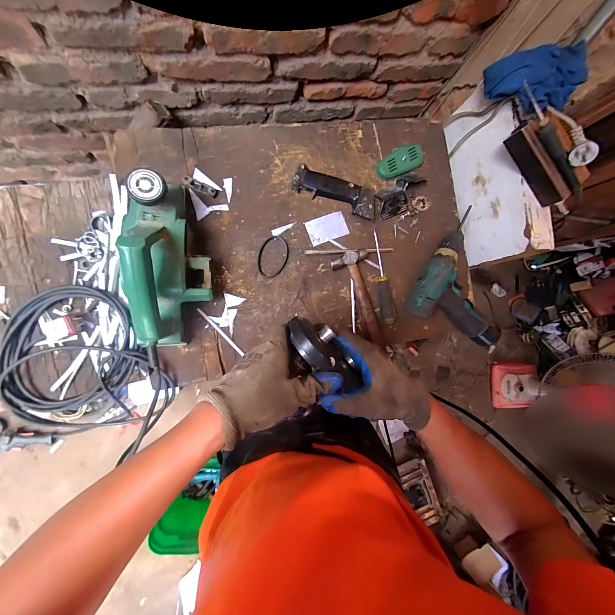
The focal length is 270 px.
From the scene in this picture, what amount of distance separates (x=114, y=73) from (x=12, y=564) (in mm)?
755

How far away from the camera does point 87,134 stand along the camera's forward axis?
2.174ft

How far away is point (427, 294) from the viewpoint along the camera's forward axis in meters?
0.51

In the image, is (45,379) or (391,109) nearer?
(45,379)

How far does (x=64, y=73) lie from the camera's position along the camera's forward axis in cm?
51.1

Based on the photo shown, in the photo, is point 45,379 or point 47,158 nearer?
point 45,379

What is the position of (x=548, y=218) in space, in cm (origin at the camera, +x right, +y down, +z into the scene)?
(45.5, -16.7, 50.1)

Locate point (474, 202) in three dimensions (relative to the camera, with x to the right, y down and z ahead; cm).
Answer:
(37.0, -23.2, 58.6)

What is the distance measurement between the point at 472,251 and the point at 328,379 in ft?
1.72

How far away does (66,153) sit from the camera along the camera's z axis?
711 millimetres

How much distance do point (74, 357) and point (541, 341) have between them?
1.91 meters

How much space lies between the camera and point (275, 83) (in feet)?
2.07

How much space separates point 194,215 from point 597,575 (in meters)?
0.68

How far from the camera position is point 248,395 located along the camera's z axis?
0.25 meters

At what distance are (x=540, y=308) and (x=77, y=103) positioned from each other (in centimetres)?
203.2

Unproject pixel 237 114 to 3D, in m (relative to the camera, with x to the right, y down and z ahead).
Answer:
(-0.183, -0.506, 0.696)

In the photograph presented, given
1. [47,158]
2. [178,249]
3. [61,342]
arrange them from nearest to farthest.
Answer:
1. [178,249]
2. [61,342]
3. [47,158]

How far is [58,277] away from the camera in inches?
18.11

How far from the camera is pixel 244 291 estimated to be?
0.51m

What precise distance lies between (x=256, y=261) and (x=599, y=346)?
179.2cm

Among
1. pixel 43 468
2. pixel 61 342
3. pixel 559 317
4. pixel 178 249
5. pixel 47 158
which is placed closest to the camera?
pixel 178 249

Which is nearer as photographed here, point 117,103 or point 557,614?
point 557,614

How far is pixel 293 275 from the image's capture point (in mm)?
525
